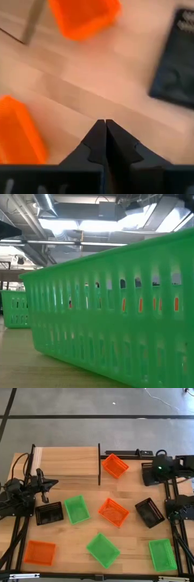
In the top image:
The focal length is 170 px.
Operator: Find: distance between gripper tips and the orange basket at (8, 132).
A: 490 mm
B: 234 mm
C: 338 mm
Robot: C
